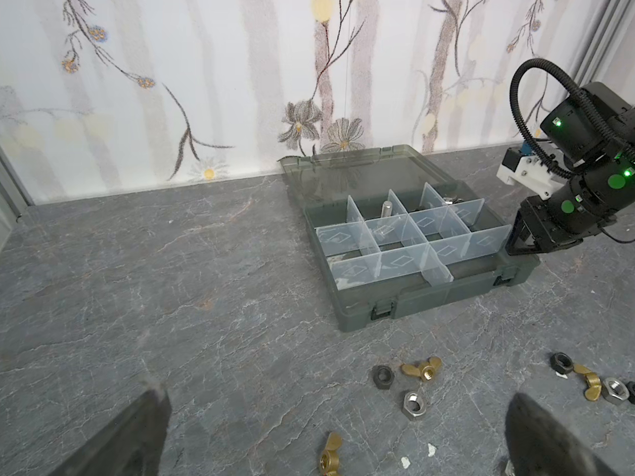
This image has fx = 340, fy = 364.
In the gripper's forward direction, the gap from the tips to the brass wing nut at [329, 455] measures 0.13 m.
For the TCP to aim directly at the brass wing nut at [329, 455], the required in-plane correction is 0.00 m to the left and 0.25 m down.
